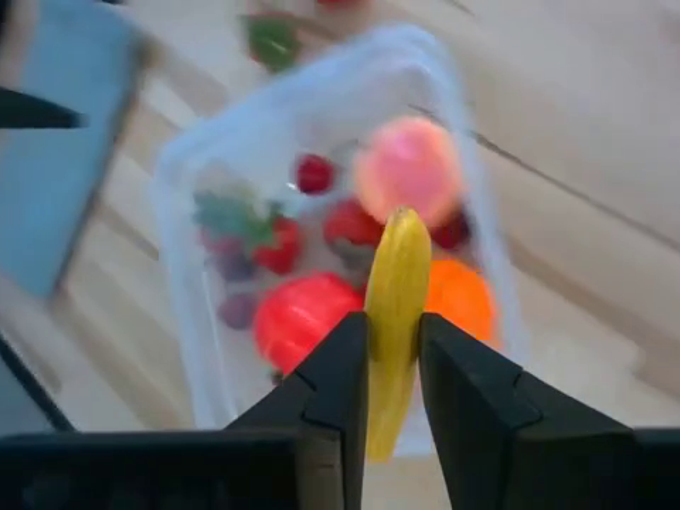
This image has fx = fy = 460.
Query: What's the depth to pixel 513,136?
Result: ~22.7 cm
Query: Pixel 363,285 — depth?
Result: ~25.3 cm
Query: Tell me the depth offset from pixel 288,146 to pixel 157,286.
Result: ~5.8 cm
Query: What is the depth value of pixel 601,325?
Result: ~21.0 cm
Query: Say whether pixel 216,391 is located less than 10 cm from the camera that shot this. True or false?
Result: False
